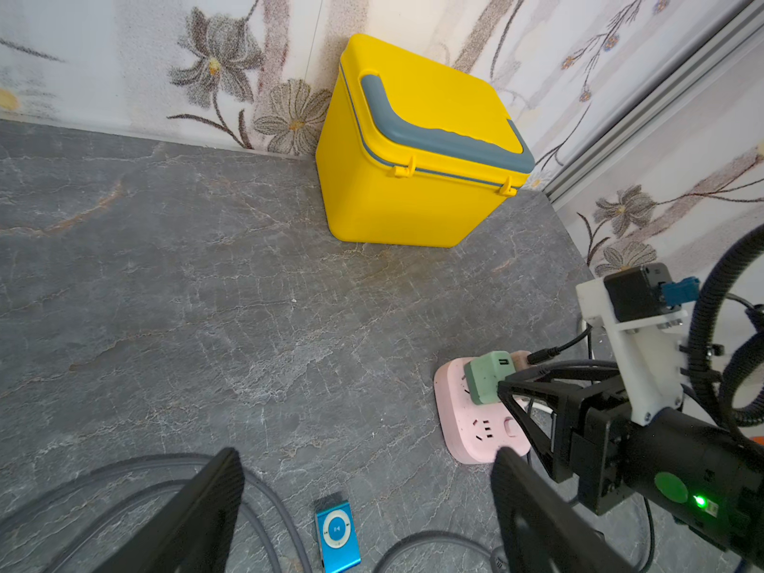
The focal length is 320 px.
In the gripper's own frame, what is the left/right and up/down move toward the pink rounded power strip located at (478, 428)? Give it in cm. 12 centimeters to the right; 18 centimeters down
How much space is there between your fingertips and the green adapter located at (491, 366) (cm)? 25 centimeters
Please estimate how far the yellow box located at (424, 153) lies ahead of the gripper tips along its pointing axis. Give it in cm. 26 centimeters
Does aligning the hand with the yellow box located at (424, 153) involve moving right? yep
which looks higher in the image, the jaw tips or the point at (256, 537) the jaw tips
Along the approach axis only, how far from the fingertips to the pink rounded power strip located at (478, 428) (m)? 0.16 meters
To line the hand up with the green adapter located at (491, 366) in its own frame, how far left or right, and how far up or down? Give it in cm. 13 centimeters to the right; 12 centimeters down
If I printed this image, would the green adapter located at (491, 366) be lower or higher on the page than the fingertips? higher
